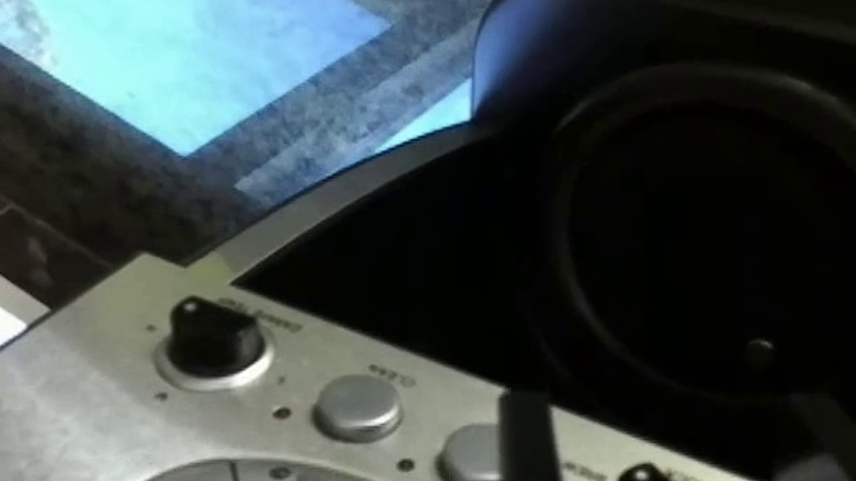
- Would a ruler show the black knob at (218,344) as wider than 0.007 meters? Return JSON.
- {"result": true}
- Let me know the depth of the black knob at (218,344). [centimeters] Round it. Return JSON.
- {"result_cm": 20}
